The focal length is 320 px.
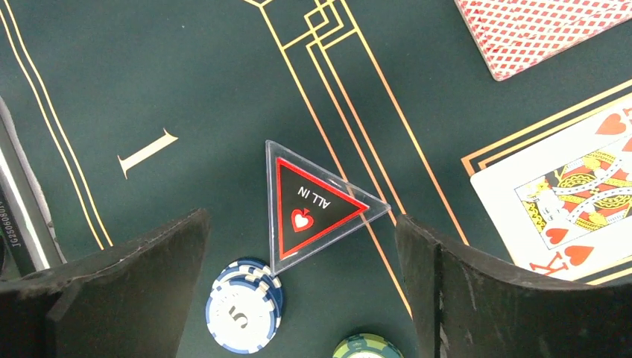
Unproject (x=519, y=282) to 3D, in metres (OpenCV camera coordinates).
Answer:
(0.042, 0.021, 0.064)

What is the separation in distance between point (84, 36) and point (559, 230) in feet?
0.939

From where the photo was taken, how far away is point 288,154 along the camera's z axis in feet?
0.568

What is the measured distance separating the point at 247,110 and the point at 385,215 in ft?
0.307

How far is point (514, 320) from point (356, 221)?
0.109 m

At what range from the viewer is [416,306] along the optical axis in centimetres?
11.4

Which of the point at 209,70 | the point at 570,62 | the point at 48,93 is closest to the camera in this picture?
the point at 570,62

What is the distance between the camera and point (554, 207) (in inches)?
5.81

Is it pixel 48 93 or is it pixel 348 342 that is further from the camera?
pixel 48 93

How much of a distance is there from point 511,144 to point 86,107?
244 mm

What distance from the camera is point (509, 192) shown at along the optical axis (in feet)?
0.496

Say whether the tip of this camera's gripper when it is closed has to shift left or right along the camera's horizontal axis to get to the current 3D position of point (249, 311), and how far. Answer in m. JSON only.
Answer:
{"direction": "left", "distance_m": 0.028}

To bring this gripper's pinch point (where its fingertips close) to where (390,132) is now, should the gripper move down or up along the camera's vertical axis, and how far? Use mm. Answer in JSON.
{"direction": "up", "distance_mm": 41}

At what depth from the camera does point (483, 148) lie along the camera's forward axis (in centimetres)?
15.3

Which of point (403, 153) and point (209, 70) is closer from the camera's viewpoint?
point (403, 153)

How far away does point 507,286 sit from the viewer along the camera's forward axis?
0.202 feet

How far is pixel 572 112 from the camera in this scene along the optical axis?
14.5 centimetres

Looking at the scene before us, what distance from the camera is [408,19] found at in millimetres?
158

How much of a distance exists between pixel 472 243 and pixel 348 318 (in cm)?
7.5

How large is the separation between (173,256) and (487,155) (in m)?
0.145

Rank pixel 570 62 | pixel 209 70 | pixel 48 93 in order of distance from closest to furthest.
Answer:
1. pixel 570 62
2. pixel 209 70
3. pixel 48 93

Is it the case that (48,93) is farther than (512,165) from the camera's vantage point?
Yes

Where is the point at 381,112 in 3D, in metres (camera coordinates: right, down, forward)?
(0.035, -0.033, 0.162)

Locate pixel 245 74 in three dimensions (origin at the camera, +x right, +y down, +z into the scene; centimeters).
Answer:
(-3.7, -5.7, 17.7)

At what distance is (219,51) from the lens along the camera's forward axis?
7.07 inches

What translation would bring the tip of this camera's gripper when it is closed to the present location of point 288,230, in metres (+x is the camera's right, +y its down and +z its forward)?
(-0.007, 0.010, 0.023)

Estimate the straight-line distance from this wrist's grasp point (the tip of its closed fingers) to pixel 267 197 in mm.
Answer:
33
